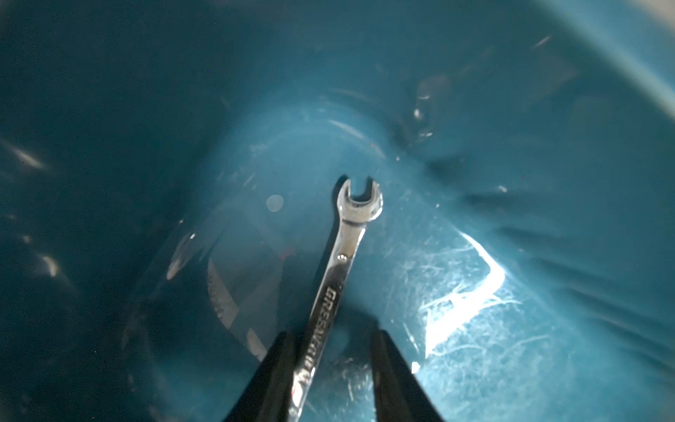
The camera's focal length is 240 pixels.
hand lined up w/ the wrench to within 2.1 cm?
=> No
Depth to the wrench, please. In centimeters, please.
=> 8.6 cm
